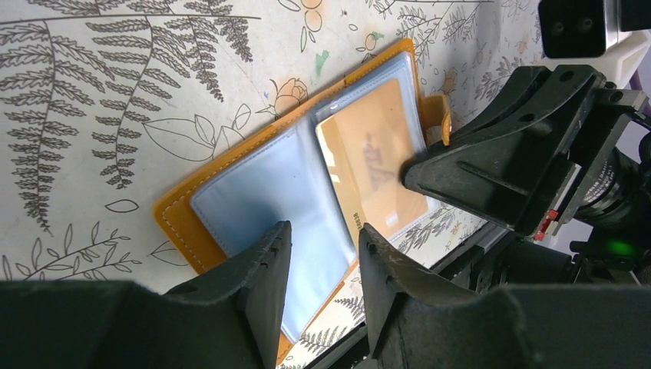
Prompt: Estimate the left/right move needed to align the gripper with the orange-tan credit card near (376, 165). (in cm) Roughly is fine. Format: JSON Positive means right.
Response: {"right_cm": 3}

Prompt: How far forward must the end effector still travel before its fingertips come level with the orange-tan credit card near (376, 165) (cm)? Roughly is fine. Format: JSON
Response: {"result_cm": 4}

